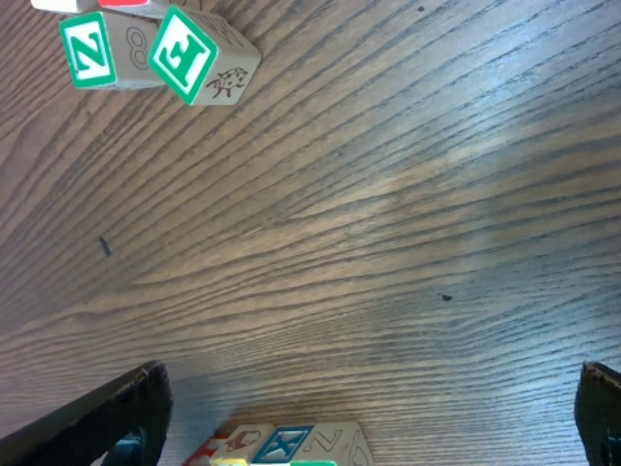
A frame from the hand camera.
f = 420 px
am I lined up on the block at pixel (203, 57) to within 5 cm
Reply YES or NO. NO
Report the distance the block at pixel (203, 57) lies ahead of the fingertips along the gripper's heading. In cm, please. 11.1
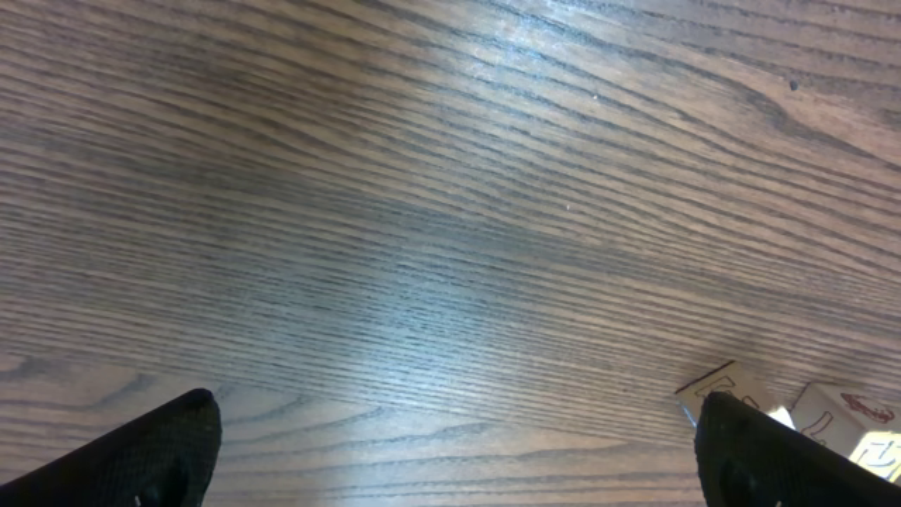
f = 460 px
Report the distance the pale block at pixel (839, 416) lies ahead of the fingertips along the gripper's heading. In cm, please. 7.5
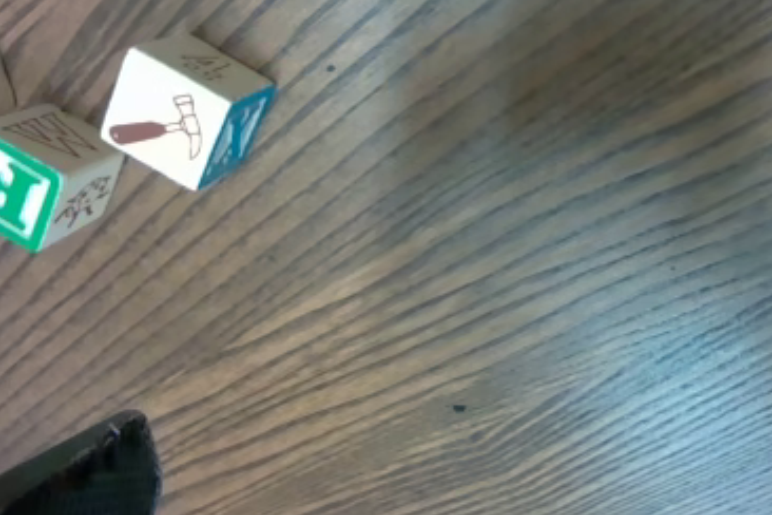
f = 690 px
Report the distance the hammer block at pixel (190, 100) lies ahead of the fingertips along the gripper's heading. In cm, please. 10.1
